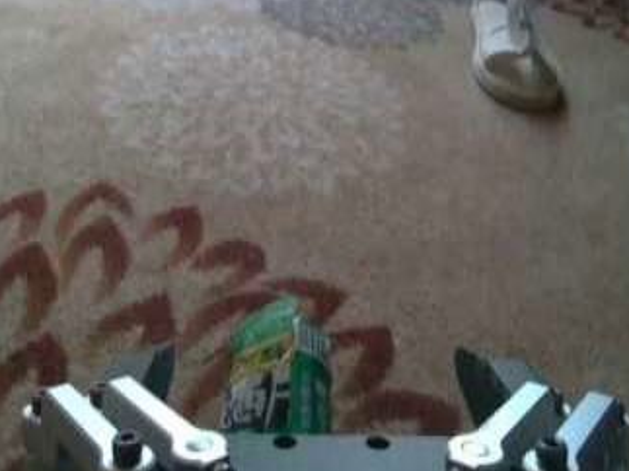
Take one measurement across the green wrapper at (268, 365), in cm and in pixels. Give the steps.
Actual span ≈ 6.1 cm
Opposite edges: (228, 365), (330, 365)
Span in pixels = 330 − 228 = 102 px
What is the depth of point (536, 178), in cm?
62.1
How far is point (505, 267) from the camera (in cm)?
50.8
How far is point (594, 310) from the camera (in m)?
0.48
